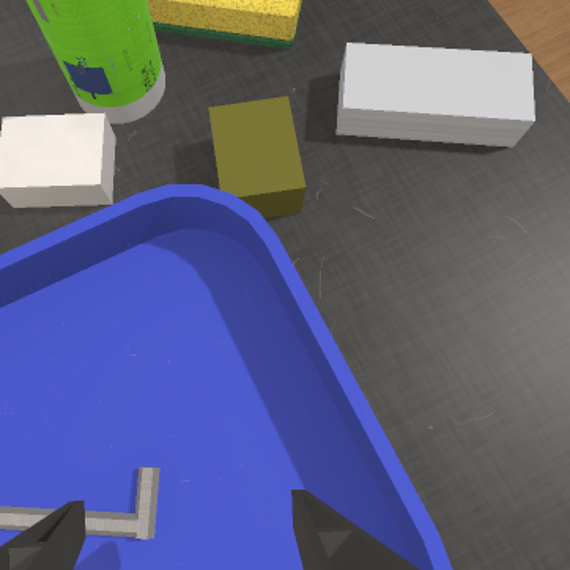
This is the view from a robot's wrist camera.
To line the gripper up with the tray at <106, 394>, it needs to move 4.1 centimeters to the left.
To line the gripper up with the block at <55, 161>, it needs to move 6.7 centimeters to the left.
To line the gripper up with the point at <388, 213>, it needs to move 8.9 centimeters to the right.
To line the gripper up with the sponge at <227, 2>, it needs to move 1.2 centimeters to the right.
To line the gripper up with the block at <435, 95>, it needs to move 10.8 centimeters to the right.
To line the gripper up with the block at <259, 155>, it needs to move 2.6 centimeters to the right.
